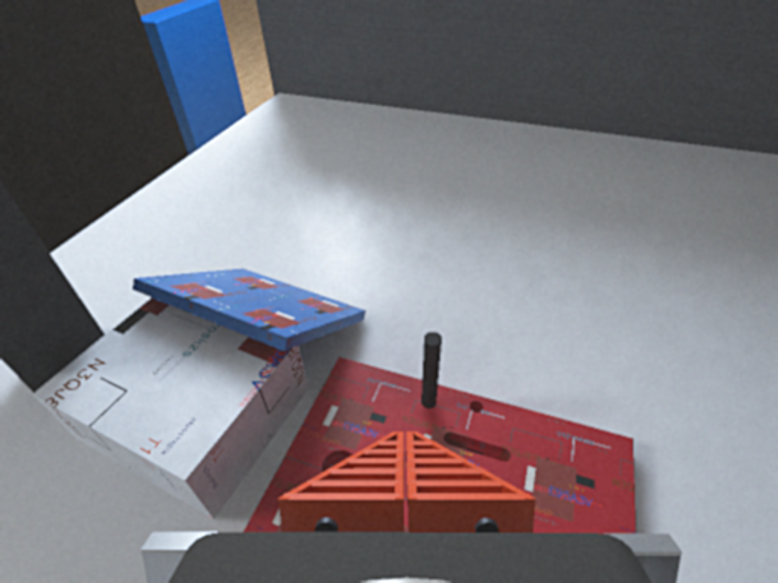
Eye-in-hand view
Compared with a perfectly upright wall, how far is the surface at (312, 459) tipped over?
about 90 degrees
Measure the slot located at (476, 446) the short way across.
about 0.009 m
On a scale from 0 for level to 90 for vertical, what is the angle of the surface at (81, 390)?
about 0 degrees
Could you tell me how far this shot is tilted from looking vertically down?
about 46 degrees
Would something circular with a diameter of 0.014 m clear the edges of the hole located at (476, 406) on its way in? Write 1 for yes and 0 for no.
0
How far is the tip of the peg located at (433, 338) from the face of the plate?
about 0.066 m
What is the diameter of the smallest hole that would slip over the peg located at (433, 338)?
about 0.011 m
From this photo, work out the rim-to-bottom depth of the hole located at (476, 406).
about 0.005 m
